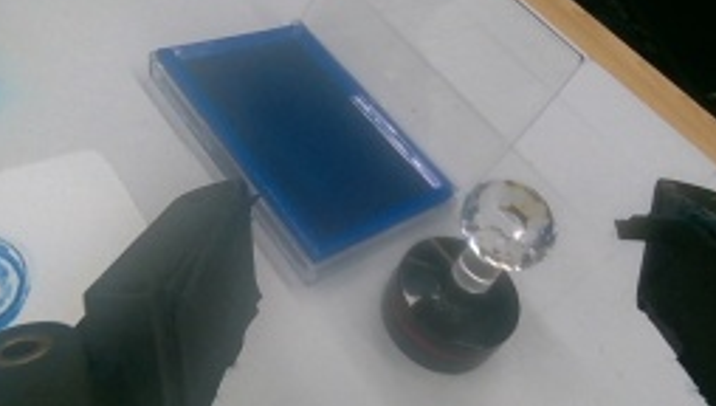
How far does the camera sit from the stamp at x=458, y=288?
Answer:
Depth: 23.5 cm.
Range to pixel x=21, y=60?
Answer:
It's roughly 28.7 cm from the lens.
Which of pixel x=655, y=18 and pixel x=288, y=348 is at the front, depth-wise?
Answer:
Pixel x=288, y=348 is in front.
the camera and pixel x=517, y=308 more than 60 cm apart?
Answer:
no
